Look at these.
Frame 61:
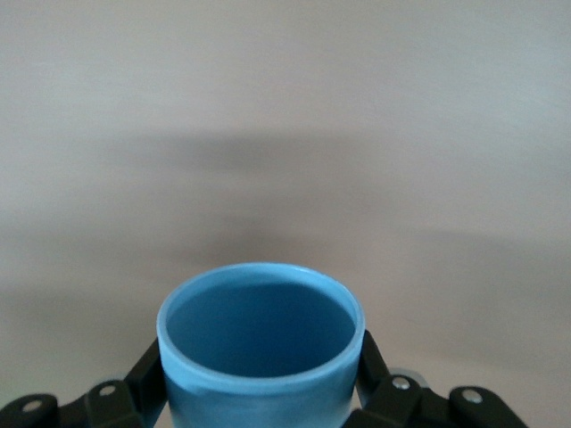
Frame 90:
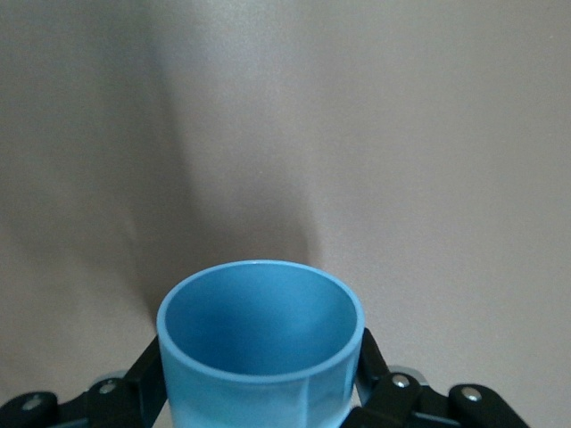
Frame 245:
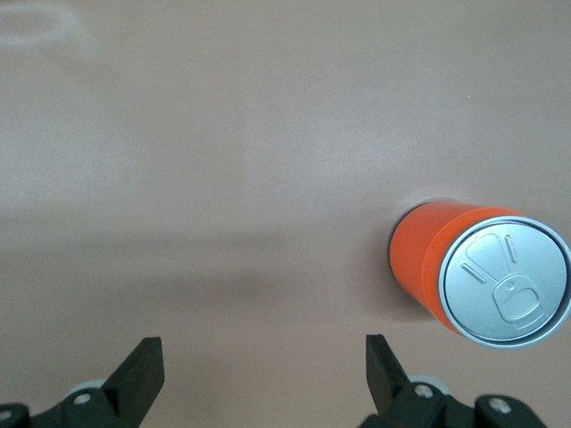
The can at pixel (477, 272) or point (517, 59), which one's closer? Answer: The can at pixel (477, 272)
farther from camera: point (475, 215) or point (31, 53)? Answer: Point (31, 53)
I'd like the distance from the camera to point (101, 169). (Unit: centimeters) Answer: 62.7 cm
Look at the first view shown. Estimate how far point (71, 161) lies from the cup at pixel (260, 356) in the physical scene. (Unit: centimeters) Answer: 29.6 cm
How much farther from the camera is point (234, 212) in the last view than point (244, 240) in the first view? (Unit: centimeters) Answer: 30.2 cm
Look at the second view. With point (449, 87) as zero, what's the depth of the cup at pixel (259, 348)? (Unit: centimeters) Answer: -2.5 cm
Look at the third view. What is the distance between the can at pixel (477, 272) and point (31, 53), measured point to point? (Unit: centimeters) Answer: 80.1 cm
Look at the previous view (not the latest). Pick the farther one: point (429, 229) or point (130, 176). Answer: Point (429, 229)
